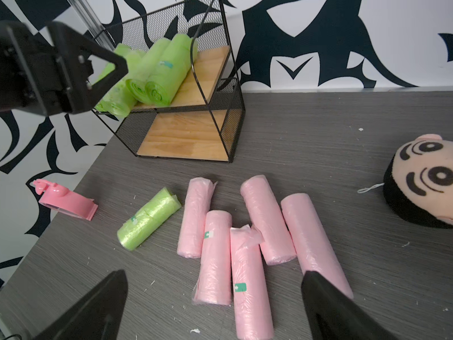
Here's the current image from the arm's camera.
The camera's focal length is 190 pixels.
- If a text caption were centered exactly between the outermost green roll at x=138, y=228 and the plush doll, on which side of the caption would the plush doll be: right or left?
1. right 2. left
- 1.
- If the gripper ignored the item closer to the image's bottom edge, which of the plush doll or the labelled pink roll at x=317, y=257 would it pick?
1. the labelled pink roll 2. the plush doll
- 2.
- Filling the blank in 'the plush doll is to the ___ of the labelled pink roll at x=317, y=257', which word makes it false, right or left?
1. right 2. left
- 2.
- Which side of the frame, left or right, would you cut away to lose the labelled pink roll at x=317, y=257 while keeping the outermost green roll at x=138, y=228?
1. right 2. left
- 1.
